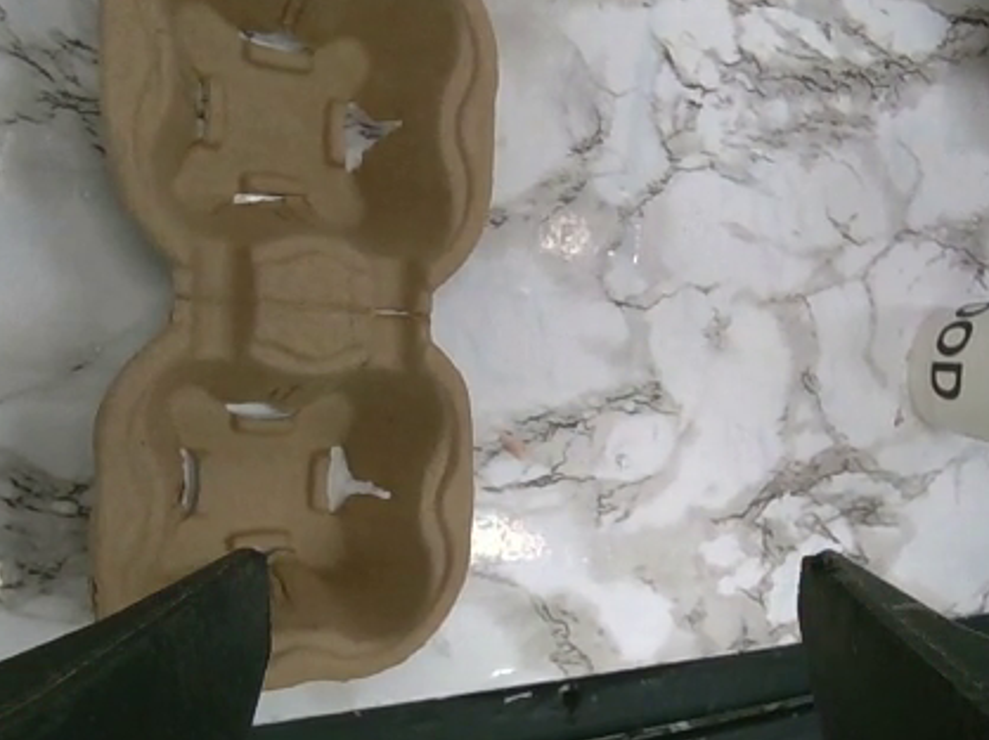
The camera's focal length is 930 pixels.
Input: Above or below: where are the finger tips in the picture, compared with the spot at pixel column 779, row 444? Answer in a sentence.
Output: The finger tips appear below the spot at pixel column 779, row 444 in the picture.
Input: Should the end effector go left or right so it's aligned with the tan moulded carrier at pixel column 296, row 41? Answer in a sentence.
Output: To center on the tan moulded carrier at pixel column 296, row 41, the arm must translate left.
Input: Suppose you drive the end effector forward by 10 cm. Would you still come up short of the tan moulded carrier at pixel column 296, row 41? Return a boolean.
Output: true
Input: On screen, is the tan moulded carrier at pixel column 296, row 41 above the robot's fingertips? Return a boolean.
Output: True.
